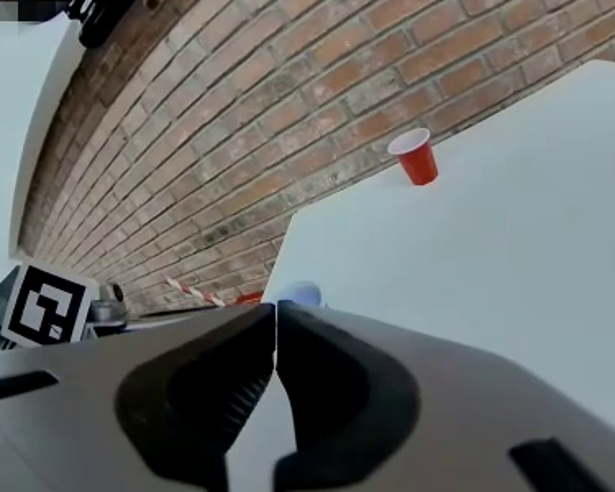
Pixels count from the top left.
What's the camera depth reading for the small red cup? about 38.0 centimeters
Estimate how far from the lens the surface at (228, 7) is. about 34.3 centimeters
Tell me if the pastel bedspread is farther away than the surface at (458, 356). not in this picture
